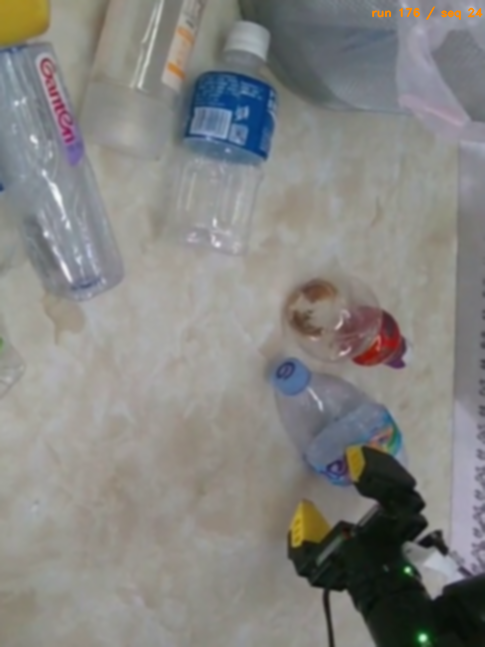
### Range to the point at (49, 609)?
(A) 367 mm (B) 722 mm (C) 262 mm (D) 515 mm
D

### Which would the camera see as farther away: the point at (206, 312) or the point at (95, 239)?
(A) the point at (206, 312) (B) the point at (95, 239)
A

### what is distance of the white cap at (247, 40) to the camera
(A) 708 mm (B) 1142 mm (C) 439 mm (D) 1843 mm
C

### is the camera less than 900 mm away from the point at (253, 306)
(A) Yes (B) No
A

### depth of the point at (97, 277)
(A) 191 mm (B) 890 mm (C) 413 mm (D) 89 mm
C

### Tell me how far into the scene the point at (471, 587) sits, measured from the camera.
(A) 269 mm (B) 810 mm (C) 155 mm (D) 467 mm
D

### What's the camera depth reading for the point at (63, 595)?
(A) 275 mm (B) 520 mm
B

